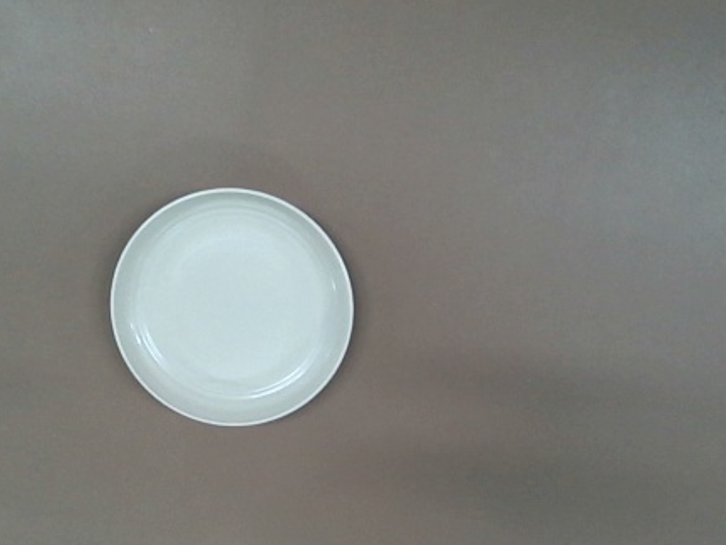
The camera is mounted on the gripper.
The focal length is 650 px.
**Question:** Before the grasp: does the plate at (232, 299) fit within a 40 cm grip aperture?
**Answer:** yes

